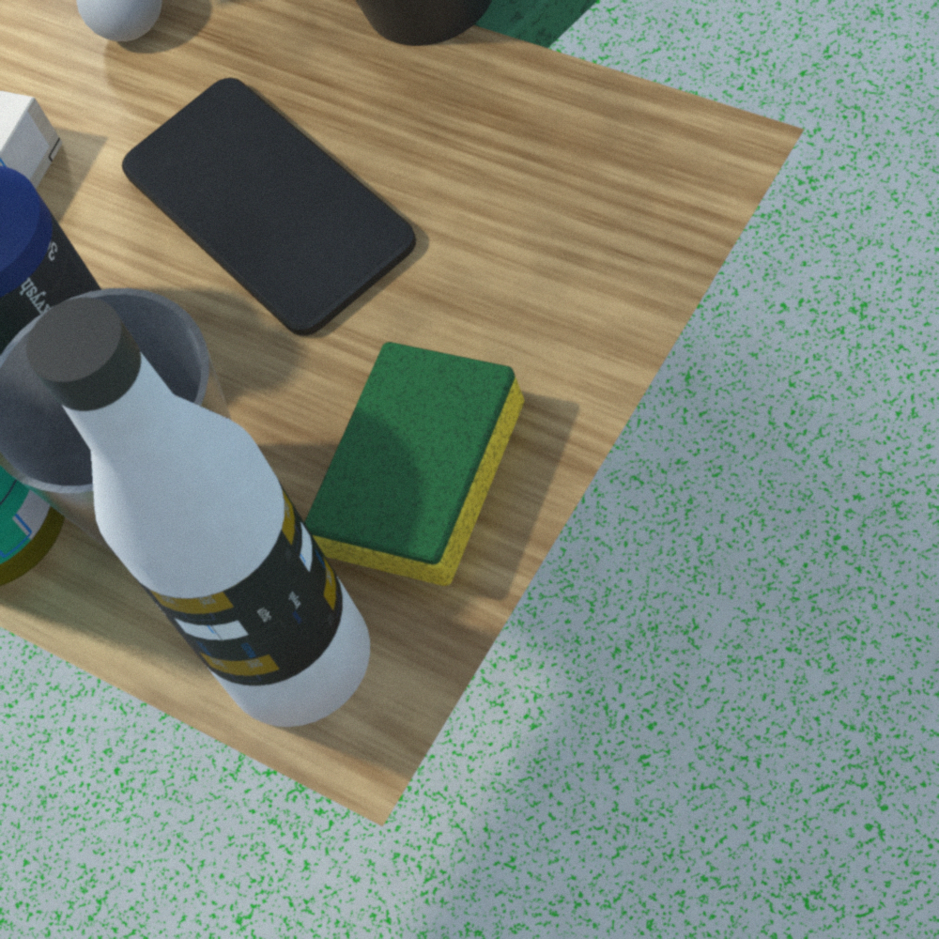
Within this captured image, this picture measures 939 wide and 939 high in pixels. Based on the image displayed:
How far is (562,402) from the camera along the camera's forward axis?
0.83m

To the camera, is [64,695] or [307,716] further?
[64,695]

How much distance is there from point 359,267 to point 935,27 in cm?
117.2

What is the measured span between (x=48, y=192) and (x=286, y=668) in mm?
318

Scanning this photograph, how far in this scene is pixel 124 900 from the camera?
1641mm

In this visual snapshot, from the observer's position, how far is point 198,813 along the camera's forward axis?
1.67 metres

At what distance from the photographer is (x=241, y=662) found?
0.73 meters

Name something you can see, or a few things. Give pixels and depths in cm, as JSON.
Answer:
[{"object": "phone", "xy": [269, 206], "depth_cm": 90.7}]

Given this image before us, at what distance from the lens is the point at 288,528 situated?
0.70 m

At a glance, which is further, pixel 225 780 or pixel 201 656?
pixel 225 780

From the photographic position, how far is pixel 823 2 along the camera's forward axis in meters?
1.94

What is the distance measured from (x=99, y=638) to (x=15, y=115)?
26.1 cm

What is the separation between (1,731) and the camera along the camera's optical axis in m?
1.74

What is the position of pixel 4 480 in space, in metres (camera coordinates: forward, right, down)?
(0.809, -0.185, 0.004)

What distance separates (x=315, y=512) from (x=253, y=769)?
909 millimetres

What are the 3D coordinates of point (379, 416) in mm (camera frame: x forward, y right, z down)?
(817, -36, -21)

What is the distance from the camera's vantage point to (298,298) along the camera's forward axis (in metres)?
0.88

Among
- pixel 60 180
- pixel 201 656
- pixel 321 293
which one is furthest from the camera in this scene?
pixel 60 180
